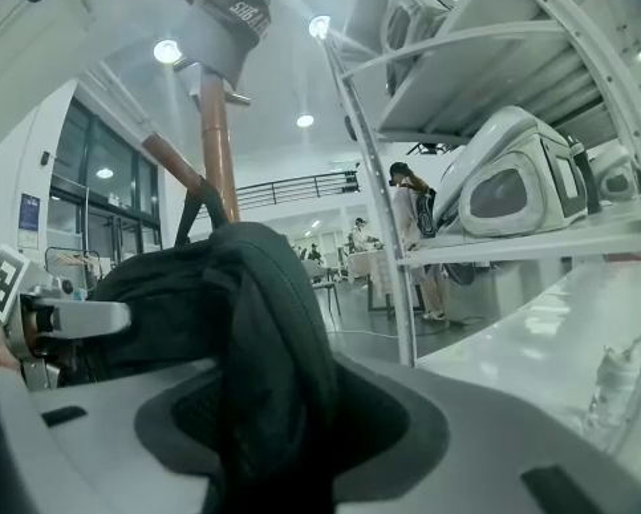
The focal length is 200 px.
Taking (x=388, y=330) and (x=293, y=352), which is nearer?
(x=293, y=352)

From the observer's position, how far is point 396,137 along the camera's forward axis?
61.8 centimetres

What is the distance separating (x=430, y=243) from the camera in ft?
1.75

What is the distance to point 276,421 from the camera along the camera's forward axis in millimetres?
79

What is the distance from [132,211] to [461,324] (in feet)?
19.27

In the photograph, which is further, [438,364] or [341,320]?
[341,320]

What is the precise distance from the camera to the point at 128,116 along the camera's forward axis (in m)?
2.55

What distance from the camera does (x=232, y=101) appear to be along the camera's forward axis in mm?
244

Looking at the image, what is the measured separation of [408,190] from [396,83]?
1375 mm

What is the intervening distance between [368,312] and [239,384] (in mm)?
2475

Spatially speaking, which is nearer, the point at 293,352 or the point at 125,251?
the point at 293,352

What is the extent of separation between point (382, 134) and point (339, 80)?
0.27m

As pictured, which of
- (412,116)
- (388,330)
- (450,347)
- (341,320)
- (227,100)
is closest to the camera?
(227,100)

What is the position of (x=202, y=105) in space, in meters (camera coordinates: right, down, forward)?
(-0.144, -0.196, 0.190)

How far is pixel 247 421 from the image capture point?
0.259 ft

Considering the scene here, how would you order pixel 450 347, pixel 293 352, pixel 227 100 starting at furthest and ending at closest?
pixel 450 347 → pixel 227 100 → pixel 293 352

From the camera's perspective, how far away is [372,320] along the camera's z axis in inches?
83.61

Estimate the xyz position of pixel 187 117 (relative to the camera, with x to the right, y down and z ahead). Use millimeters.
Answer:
(-2976, -3306, 3450)

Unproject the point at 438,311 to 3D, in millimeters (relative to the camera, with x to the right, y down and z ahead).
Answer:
(1084, 487, 1701)

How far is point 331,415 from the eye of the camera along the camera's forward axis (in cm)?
8.6

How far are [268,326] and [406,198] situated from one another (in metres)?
1.90

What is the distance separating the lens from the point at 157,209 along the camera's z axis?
14.420ft

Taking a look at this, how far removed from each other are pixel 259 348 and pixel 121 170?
5.67m
